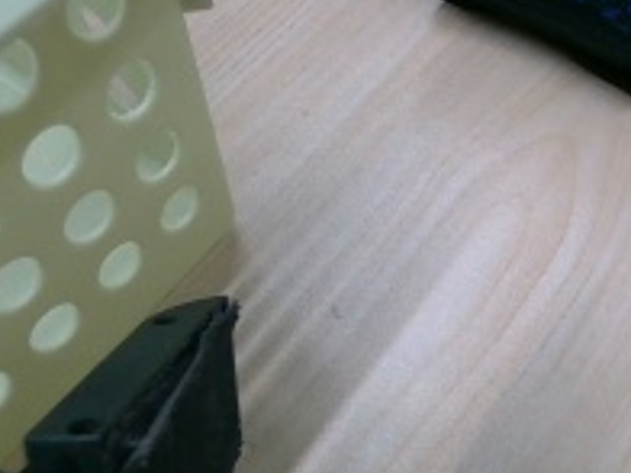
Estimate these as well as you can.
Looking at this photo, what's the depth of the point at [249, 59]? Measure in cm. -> Approximately 18.8cm
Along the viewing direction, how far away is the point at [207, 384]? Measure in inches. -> Approximately 3.4in
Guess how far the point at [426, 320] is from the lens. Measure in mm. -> Approximately 141mm
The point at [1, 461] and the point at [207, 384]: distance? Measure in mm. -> Approximately 56mm
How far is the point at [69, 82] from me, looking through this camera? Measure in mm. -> Approximately 97mm
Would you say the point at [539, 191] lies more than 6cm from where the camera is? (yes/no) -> Yes
